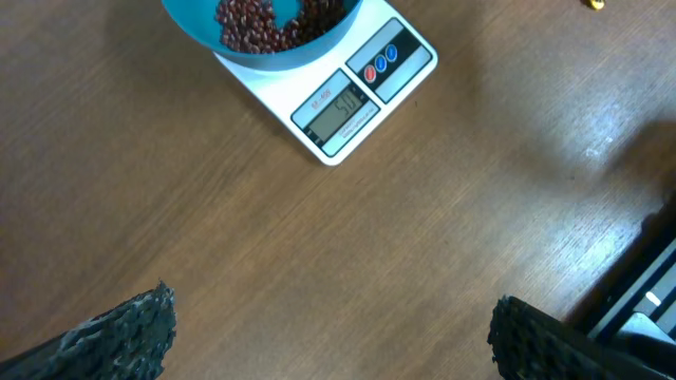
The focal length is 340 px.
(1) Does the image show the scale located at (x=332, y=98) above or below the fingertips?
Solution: In the image, the scale located at (x=332, y=98) is above the fingertips.
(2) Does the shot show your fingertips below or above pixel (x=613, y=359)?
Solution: In the shot, the fingertips are above pixel (x=613, y=359).
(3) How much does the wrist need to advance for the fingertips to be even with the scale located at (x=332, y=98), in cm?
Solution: Roughly 25.6 cm ahead of the tips.
